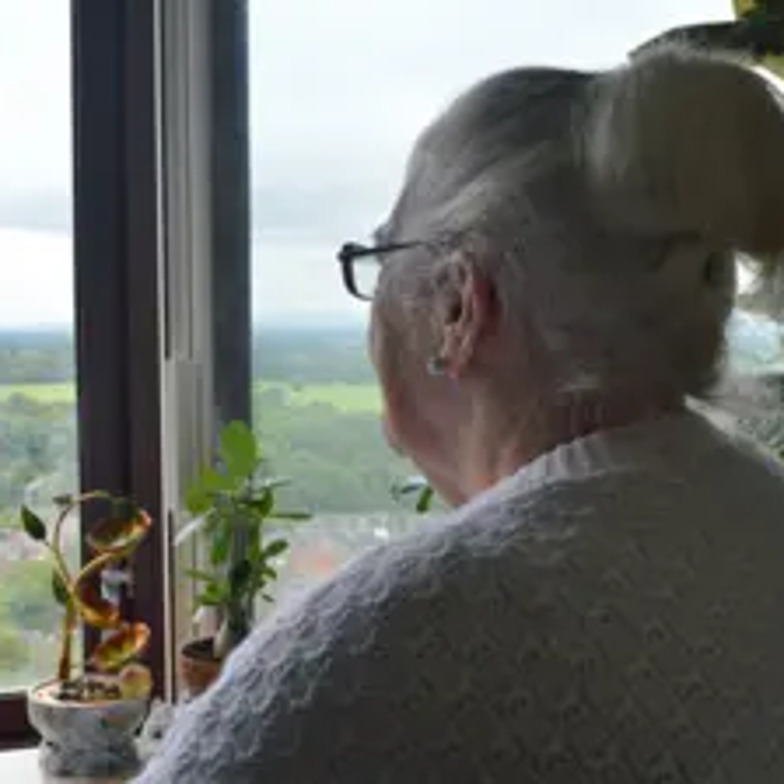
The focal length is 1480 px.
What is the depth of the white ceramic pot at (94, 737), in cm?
163.3
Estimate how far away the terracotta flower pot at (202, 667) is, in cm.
173.9
